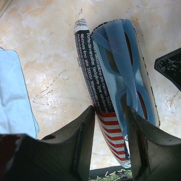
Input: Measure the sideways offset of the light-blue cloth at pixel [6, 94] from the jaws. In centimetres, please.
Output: Left: 14.9 centimetres
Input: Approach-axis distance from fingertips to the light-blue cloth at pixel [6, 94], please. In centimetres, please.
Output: 4.7 centimetres
